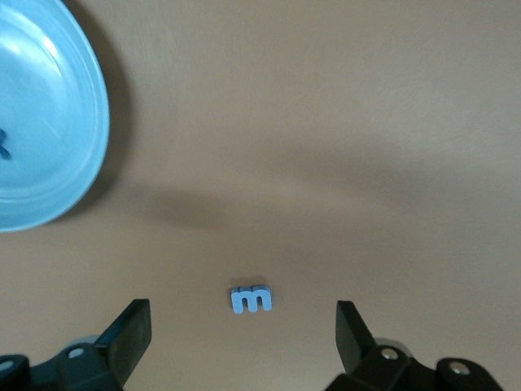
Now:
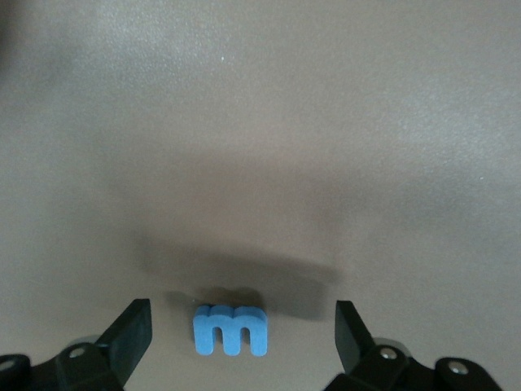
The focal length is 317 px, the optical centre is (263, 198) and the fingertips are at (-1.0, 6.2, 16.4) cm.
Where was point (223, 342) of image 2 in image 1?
[248, 305]
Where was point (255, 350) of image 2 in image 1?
[265, 308]
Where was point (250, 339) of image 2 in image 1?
[262, 302]
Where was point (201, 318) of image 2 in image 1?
[235, 294]
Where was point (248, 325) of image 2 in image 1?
[260, 294]
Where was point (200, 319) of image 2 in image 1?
[235, 295]
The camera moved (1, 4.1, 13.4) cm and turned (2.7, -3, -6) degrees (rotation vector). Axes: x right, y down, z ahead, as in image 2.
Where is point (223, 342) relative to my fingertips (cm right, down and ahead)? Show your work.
In image 1: (248, 305)
Lens distortion: small
Corrected for the turn = (248, 305) rotated by (-2.7, 3, 6) degrees = (252, 320)
Shift in x = 252 - 223 = 29 px
Pixels from centre = 252 - 263 = -11 px
Depth = (focal length * move right - pixels from centre * move ahead) / shift = (317 * 1 - (-11) * 13.4) / 29 = (317 - (-147.4)) / 29 = 464.4 / 29 = 16.0 cm
Right of the camera = (x - centre x) * depth / focal length = (223 - 263) * 16.0 / 317 = -2.0 cm
Down from the camera = (y - centre y) * depth / focal length = (342 - 198) * 16.0 / 317 = 7.3 cm
Offset = (right, down, depth) - fingertips = (-2.0, 7.3, 16.0) - (-1.0, 6.2, 16.4) = (-1.0, 1.1, -0.4) cm
Between the fingers? maybe
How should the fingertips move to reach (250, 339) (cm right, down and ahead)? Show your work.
In image 1: (262, 302)
Lens distortion: small
Corrected for the turn = (262, 302) rotated by (-2.7, 3, 6) degrees = (267, 319)
Shift in y = 319 - 339 = -20 px
Pixels from centre = 319 - 198 = 121 px
Depth = (focal length * move down - pixels from centre * move ahead) / shift = (317 * 4.1 - 121 * 13.4) / (-20) = (1299.7 - 1621.4) / (-20) = -321.7 / (-20) = 16.1 cm
Right of the camera = (x - centre x) * depth / focal length = (250 - 263) * 16.1 / 317 = -0.7 cm
Down from the camera = (y - centre y) * depth / focal length = (339 - 198) * 16.1 / 317 = 7.2 cm
Offset = (right, down, depth) - fingertips = (-0.7, 7.2, 16.1) - (-1.0, 6.2, 16.4) = (0.3, 1.0, -0.3) cm
Between the fingers? yes
